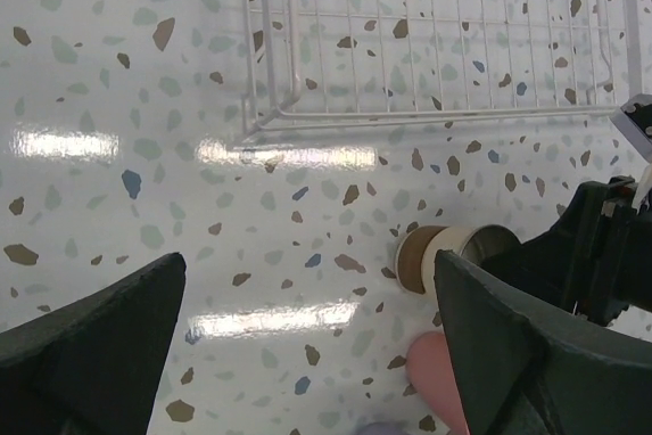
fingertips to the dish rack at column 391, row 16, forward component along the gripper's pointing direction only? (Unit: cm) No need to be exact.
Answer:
Something like 31 cm.
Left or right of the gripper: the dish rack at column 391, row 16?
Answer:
Should be right.
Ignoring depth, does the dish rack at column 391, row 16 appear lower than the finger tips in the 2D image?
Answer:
No.
